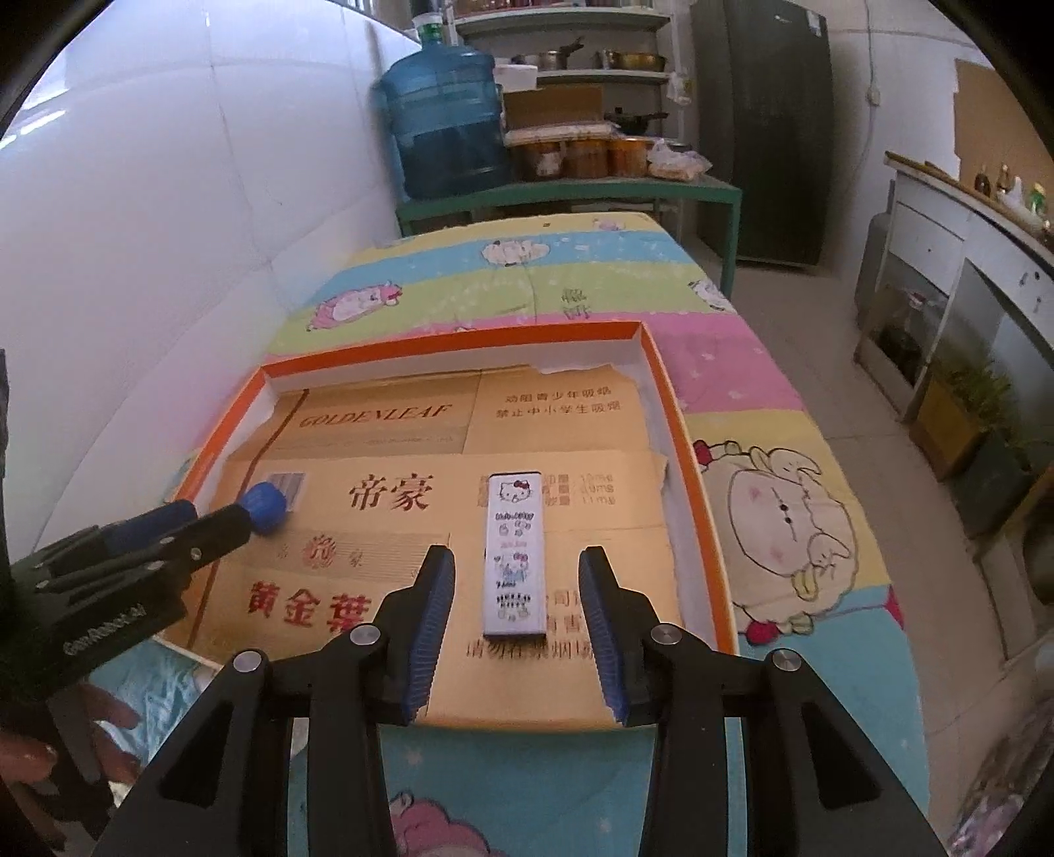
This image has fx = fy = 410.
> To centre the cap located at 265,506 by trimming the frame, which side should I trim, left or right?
right
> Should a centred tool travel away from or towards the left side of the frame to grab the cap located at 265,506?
towards
